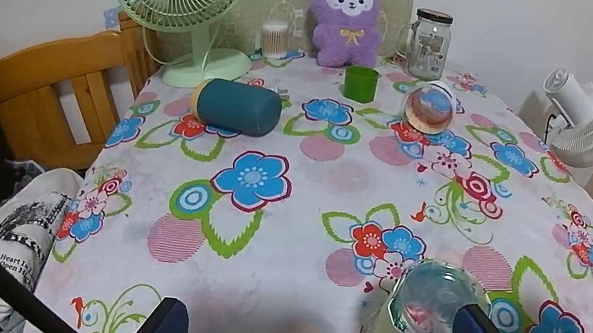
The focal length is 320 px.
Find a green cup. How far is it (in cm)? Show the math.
Location: (360, 79)
Opposite edges: (344, 81), (376, 87)
Size in the image = √((376 − 344)² + (87 − 81)²) = 33 px
True size ≈ 4.9 cm
Distance = focal length × true size / size in the image = 320 × 4.9 / 33 = 47.5 cm
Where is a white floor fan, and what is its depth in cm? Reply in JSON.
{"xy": [575, 139], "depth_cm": 64.8}
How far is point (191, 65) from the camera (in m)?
0.514
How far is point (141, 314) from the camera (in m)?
0.214
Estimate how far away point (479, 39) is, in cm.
65.8
